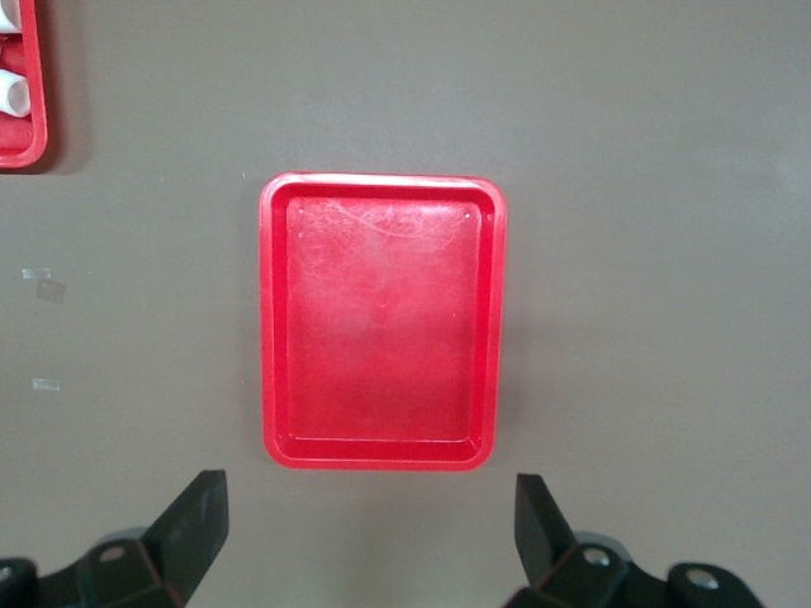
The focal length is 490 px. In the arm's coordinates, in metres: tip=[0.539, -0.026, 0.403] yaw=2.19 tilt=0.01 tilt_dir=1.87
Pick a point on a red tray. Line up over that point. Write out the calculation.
Red tray: at (382, 266)
Where the gripper would land: (392, 316)
Gap right in the picture ≈ -0.012 m
Gap up in the picture ≈ 0.058 m
Picture right, in the arm's axes = (cos(yaw), sin(yaw)) = (cos(2.19), sin(2.19)) = (-0.580, 0.814)
Picture up, in the arm's axes = (-sin(yaw), cos(yaw)) = (-0.814, -0.580)
Move = gap right × picture right + gap up × picture up = -0.012 × (-0.580, 0.814) + 0.058 × (-0.814, -0.580) = (-0.040, -0.043) m
New position = tip + move = (0.539, -0.026) + (-0.040, -0.043) = (0.499, -0.069) m
Length of the move = √((-0.040)² + (-0.043)²) = 0.059 m
Lined up before the move (within 0.02 m)? 0.059 ≥ 0.02, so no
